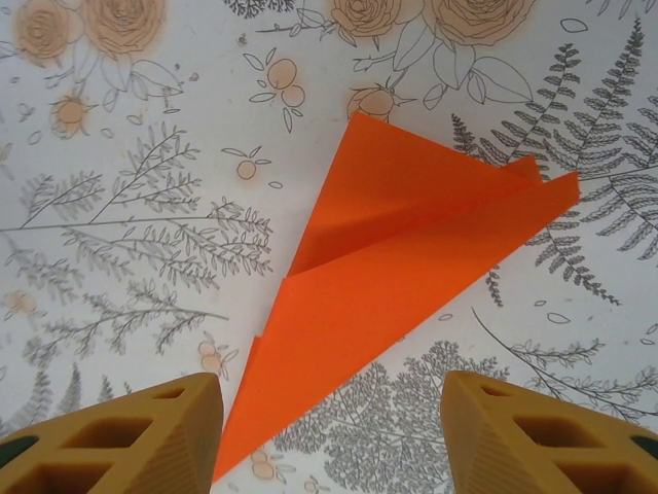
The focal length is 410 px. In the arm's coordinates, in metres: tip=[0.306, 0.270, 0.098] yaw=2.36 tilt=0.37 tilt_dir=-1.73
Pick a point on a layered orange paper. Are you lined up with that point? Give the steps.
Layered orange paper: pixel (414, 218)
Where the gripper would land: (369, 309)
Error right in the image ≈ 0.016 m
Error up in the image ≈ 0.034 m
Image right, in the arm's axes = (cos(yaw), sin(yaw)) = (cos(2.36), sin(2.36)) = (-0.710, 0.704)
Image up, in the arm's axes = (-sin(yaw), cos(yaw)) = (-0.704, -0.710)
Move = error right × image right + error up × image up = 0.016 × (-0.710, 0.704) + 0.034 × (-0.704, -0.710) = (-0.035, -0.013) m
Goal = tip + move = (0.306, 0.270) + (-0.035, -0.013) = (0.271, 0.257) m
Length of the move = √((-0.035)² + (-0.013)²) = 0.037 m
Lined up (within 0.02 m)? 0.037 ≥ 0.02, so no
